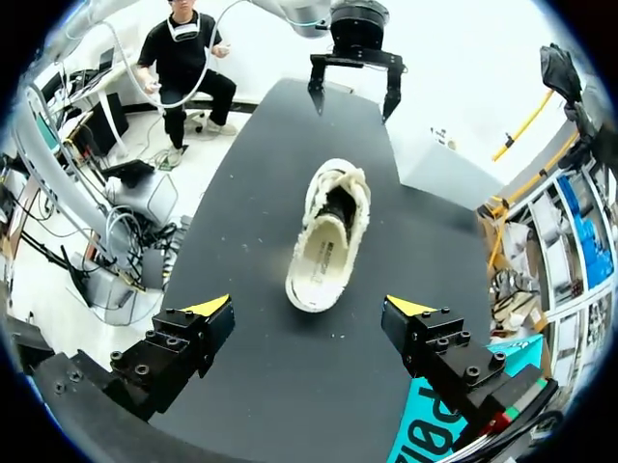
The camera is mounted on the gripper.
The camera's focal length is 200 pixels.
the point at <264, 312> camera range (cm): 25.8
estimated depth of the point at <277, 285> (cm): 27.9
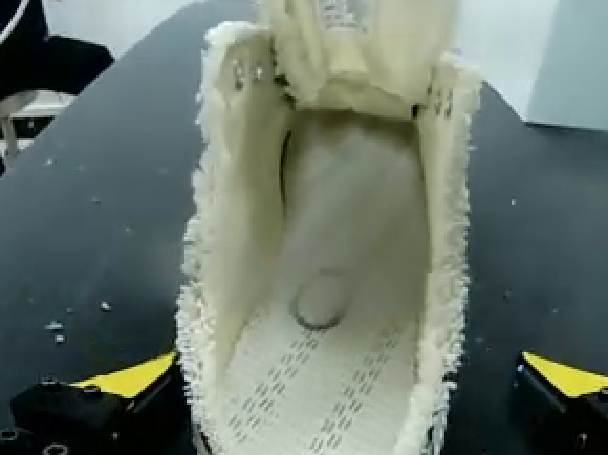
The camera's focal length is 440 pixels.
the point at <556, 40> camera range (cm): 28.3
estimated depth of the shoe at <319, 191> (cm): 22.2
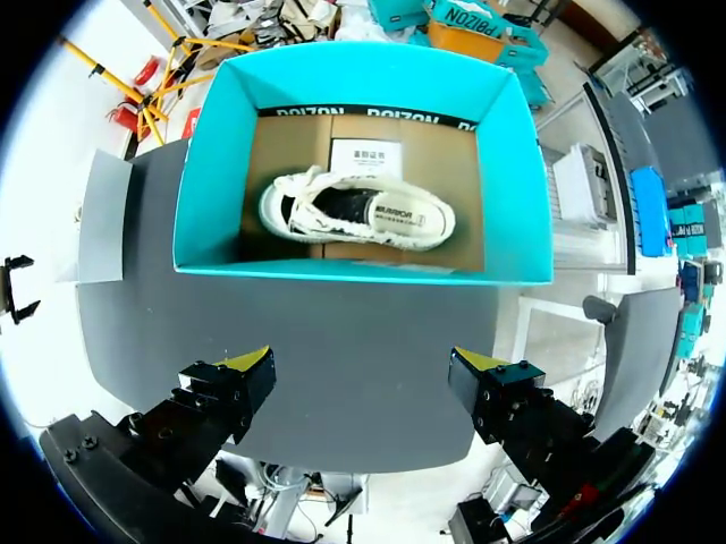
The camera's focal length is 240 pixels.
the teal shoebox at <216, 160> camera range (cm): 24.7
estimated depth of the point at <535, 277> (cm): 22.1
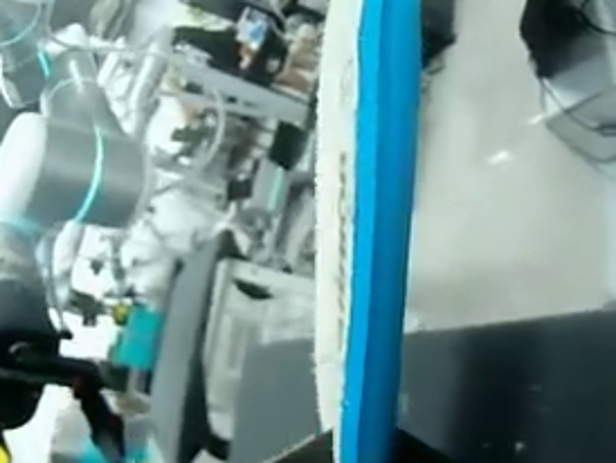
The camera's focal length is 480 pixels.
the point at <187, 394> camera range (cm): 121.1
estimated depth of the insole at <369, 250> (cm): 7.8
